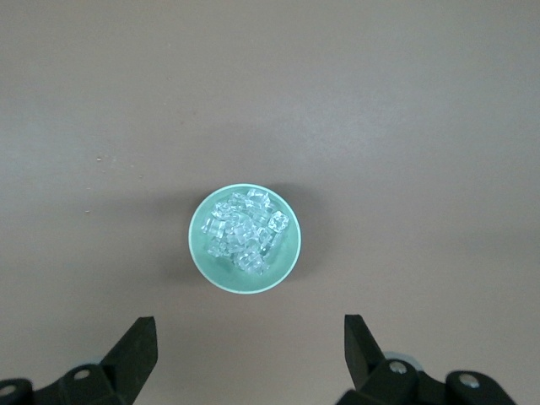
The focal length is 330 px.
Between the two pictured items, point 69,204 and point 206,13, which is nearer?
point 206,13

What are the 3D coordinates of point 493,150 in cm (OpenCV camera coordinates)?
(28.6, -6.9, 41.8)

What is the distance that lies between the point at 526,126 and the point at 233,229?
0.40 m

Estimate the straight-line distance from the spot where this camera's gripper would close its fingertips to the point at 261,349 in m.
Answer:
0.34

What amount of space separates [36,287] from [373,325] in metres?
0.48

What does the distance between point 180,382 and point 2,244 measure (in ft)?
1.06

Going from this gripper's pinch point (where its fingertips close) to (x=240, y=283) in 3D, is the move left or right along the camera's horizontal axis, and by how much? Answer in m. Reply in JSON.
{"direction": "left", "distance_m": 0.029}

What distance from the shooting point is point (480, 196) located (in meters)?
0.43

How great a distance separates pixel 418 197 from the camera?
43.0 centimetres

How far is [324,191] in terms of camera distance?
433 mm

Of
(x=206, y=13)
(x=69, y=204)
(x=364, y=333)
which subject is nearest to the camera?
(x=364, y=333)

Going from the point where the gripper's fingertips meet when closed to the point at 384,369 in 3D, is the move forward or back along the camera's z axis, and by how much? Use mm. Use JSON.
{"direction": "back", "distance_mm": 59}

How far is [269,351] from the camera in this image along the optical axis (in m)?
0.47

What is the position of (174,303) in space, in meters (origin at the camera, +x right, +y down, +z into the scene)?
(-0.138, 0.141, 0.462)

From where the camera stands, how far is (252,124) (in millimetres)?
424

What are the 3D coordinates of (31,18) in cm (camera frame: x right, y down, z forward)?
(-30.7, -23.8, 41.5)

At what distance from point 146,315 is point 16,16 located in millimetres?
428

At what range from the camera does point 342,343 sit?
0.46 m

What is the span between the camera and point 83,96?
16.78 inches

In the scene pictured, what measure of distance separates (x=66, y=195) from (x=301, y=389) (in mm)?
433

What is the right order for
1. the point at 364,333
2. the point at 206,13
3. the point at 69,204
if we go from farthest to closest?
the point at 69,204 → the point at 206,13 → the point at 364,333

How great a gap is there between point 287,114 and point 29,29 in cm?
34.9

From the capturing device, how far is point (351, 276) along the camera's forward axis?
1.468 feet

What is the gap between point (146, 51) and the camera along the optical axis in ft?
1.36

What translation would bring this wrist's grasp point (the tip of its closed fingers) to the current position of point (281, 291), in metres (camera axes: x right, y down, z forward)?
(0.024, 0.062, 0.291)

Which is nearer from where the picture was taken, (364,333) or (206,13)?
(364,333)
